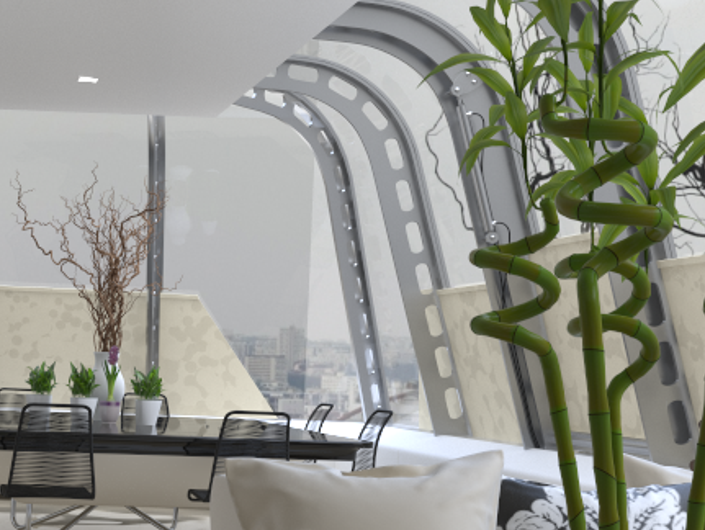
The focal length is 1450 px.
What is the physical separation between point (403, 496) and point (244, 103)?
25.7ft

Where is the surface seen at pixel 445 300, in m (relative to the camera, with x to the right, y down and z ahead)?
(0.63, 0.24, 9.99)

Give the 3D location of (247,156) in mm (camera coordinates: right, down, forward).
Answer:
(-835, -861, 11555)

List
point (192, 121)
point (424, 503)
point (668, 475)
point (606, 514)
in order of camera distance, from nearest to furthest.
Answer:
point (606, 514) < point (424, 503) < point (668, 475) < point (192, 121)

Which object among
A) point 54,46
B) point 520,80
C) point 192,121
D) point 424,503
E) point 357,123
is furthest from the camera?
point 192,121

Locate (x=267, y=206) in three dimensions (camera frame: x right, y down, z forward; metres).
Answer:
(-0.69, -0.46, 11.67)

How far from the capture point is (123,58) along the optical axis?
844 centimetres

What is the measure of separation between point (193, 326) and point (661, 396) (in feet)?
17.7

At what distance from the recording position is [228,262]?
38.6 ft

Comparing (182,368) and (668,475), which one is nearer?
(668,475)

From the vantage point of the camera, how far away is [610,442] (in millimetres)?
1491

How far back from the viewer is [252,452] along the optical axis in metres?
7.64

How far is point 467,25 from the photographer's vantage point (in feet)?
27.3

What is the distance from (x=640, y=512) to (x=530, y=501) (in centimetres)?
23

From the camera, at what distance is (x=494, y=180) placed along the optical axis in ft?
28.1

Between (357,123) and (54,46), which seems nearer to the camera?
(54,46)

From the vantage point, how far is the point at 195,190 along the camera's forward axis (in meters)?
11.6

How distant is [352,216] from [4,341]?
3031mm

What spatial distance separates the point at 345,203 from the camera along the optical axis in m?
11.6

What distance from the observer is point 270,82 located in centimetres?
989

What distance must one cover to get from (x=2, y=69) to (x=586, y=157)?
7598 millimetres

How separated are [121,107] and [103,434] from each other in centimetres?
332

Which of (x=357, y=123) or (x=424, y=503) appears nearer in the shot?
(x=424, y=503)
